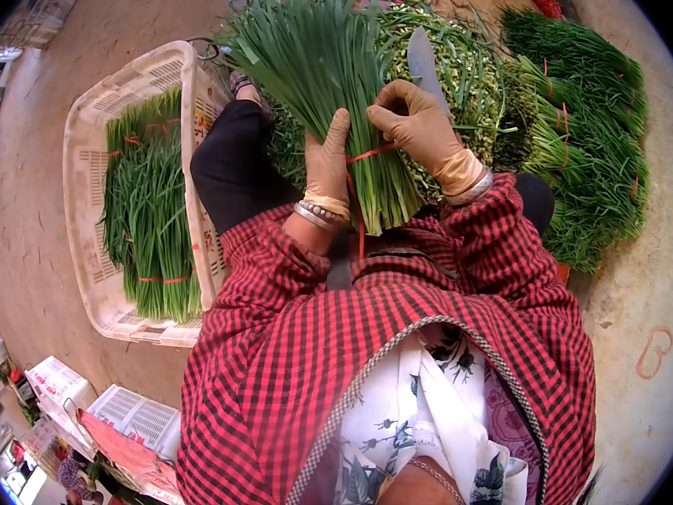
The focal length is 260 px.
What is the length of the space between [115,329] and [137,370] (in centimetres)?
77.5

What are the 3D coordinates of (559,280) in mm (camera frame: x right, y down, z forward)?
(277, 33, 230)

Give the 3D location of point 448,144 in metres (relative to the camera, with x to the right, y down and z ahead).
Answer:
(0.113, -0.107, 0.225)

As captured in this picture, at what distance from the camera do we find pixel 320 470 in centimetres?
11.7

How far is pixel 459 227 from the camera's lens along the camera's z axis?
0.26m

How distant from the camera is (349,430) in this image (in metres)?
0.15

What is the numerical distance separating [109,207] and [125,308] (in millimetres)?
323

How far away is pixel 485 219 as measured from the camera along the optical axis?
236mm

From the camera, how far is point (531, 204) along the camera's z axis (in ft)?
1.11

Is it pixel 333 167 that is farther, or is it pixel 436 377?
pixel 333 167

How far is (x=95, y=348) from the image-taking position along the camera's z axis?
96.6 cm

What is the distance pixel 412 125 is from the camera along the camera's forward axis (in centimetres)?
23.1

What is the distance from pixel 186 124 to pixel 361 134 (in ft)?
1.07

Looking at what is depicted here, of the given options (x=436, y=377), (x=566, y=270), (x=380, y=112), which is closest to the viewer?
(x=436, y=377)

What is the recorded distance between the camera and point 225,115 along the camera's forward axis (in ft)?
1.66

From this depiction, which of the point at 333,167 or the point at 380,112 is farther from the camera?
the point at 333,167

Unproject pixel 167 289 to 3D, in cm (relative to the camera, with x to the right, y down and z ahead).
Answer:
(-41.6, 8.9, 53.7)

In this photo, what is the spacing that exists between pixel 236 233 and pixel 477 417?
1.306 feet

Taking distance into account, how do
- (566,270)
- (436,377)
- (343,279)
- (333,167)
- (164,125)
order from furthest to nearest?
(566,270) > (164,125) > (343,279) > (333,167) > (436,377)

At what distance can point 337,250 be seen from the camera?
375mm

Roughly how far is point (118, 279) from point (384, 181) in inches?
32.78

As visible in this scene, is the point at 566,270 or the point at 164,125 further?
the point at 566,270

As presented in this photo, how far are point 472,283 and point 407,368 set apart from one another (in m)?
0.20
